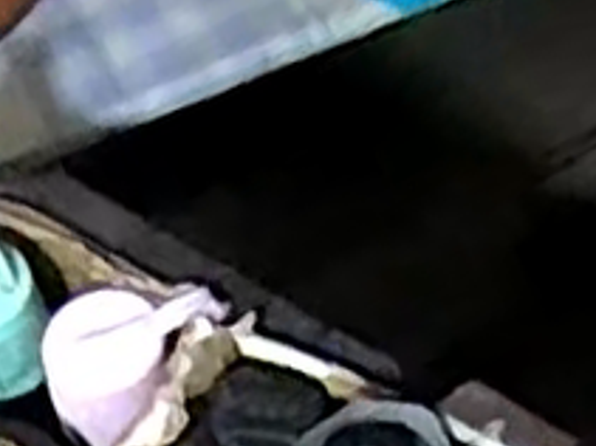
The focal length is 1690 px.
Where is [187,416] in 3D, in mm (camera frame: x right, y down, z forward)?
(-34, 60, 526)

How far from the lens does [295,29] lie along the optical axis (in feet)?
2.535

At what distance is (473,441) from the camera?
1.678ft

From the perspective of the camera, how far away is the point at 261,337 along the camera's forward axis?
1.782 ft

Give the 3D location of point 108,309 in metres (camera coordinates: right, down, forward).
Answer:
(-0.062, 0.028, 0.548)

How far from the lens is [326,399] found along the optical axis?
53.8 centimetres

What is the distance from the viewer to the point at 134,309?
0.547 m

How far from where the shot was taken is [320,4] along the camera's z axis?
30.74 inches

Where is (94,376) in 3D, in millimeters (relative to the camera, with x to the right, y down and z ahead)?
(-66, 50, 547)

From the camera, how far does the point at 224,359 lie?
537 millimetres

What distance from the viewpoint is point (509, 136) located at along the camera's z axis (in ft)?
4.190

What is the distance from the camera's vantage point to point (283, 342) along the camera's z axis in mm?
545
